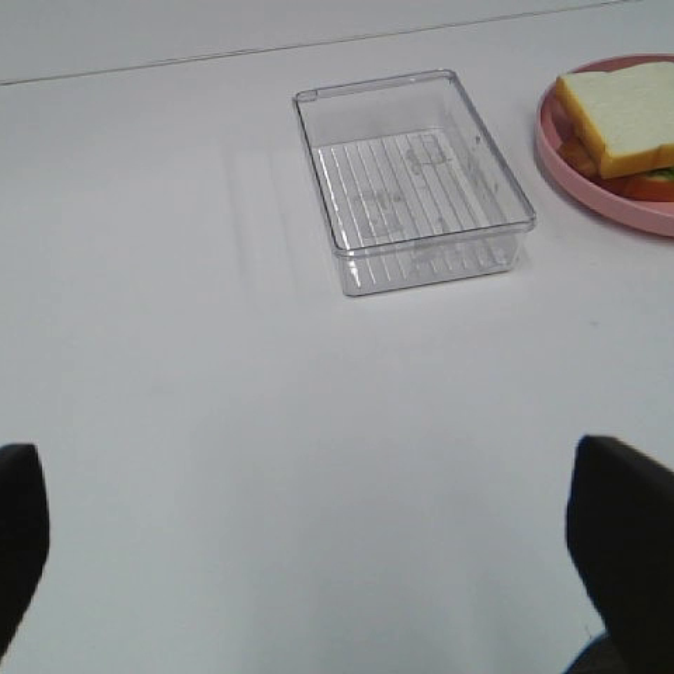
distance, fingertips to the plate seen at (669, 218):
0.442 meters
